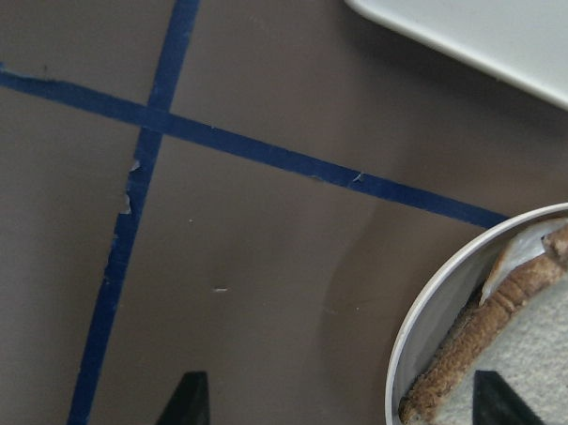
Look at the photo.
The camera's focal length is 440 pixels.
**so is the bread left of the tool tip or what
A: No
B: Yes**
A

**If we only count the gripper's forward direction, how far is the bread from the fingertips?
A: 2.8 cm
B: 5.1 cm**
B

